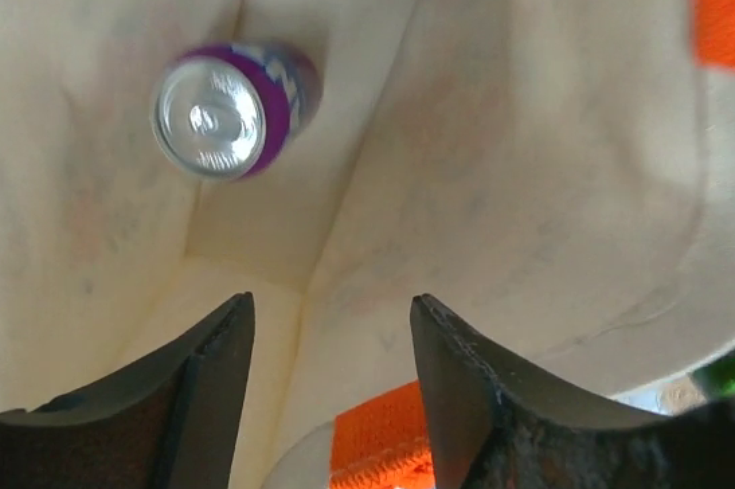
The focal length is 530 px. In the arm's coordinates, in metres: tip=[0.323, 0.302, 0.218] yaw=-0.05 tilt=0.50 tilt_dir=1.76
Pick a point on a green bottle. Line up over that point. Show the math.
Green bottle: at (730, 371)
Spot straight below the gripper: (375, 125)
Gap right in the image ≈ 0.205 m
Gap up in the image ≈ -0.117 m
Image right, in the arm's axes = (cos(yaw), sin(yaw)) = (cos(-0.05), sin(-0.05)) = (0.999, -0.050)
Image up, in the arm's axes = (-sin(yaw), cos(yaw)) = (0.050, 0.999)
Move = gap right × image right + gap up × image up = 0.205 × (0.999, -0.050) + (-0.117) × (0.050, 0.999) = (0.199, -0.127) m
Target = tip + move = (0.323, 0.302) + (0.199, -0.127) = (0.522, 0.175) m
Distance to move = √(0.199² + (-0.127)²) = 0.236 m
Lined up before moving (within 0.02 m)? 0.236 ≥ 0.02, so no
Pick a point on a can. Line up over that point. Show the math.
Can: at (231, 102)
Spot straight below the gripper: (375, 125)
Gap right in the image ≈ -0.058 m
Gap up in the image ≈ 0.032 m
Image right, in the arm's axes = (cos(yaw), sin(yaw)) = (cos(-0.05), sin(-0.05)) = (0.999, -0.050)
Image up, in the arm's axes = (-sin(yaw), cos(yaw)) = (0.050, 0.999)
Move = gap right × image right + gap up × image up = -0.058 × (0.999, -0.050) + 0.032 × (0.050, 0.999) = (-0.056, 0.035) m
Target = tip + move = (0.323, 0.302) + (-0.056, 0.035) = (0.267, 0.337) m
Distance to move = √((-0.056)² + 0.035²) = 0.066 m
Lined up before moving (within 0.02 m)? 0.066 ≥ 0.02, so no
